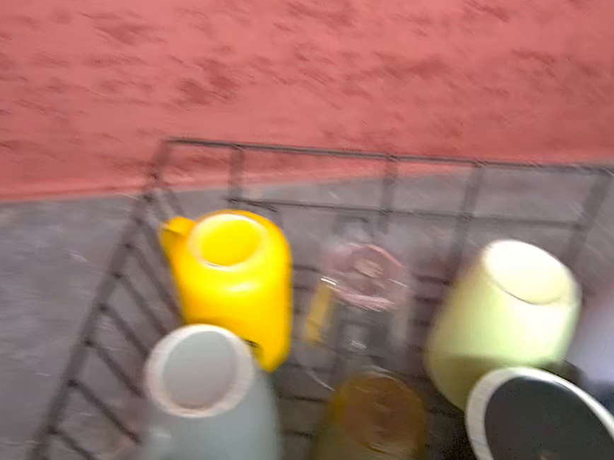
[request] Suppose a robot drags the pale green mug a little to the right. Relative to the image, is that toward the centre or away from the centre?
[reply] away from the centre
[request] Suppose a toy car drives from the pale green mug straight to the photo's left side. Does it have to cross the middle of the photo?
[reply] yes
